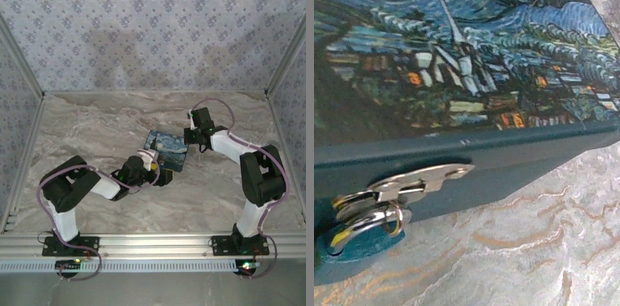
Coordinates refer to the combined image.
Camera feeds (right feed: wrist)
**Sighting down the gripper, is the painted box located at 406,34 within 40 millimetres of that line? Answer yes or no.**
No.

